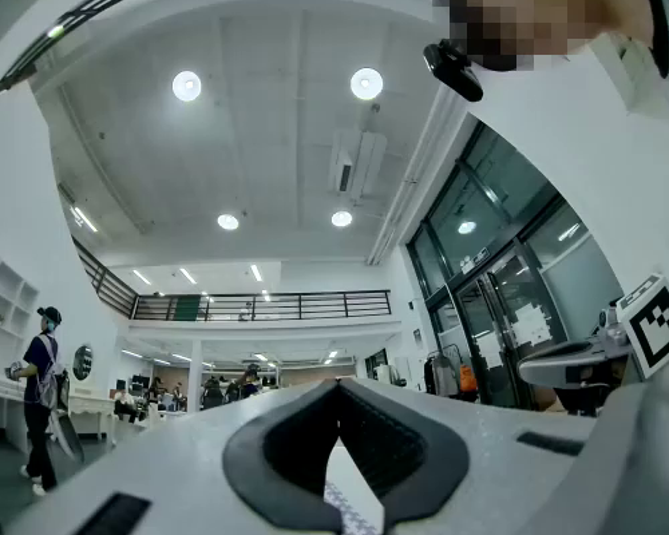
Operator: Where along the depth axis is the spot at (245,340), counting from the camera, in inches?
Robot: Estimated at 172.2 in.
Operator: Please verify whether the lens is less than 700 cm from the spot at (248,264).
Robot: yep
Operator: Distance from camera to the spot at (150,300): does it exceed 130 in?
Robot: yep
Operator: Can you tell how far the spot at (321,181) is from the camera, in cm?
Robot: I'd estimate 438.0 cm.
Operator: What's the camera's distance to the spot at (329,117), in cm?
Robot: Roughly 327.4 cm from the viewpoint.
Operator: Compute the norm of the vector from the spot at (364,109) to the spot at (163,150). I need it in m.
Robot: Close to 4.121 m.
